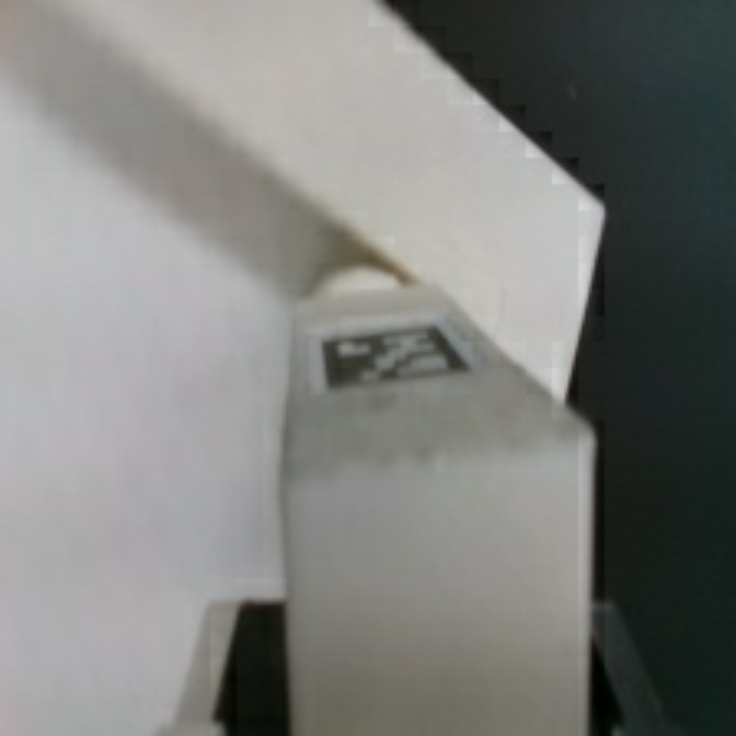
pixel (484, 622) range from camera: 6.7 centimetres
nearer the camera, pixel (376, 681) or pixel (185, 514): pixel (376, 681)
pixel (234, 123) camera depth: 10.8 centimetres
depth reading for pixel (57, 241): 12.8 centimetres
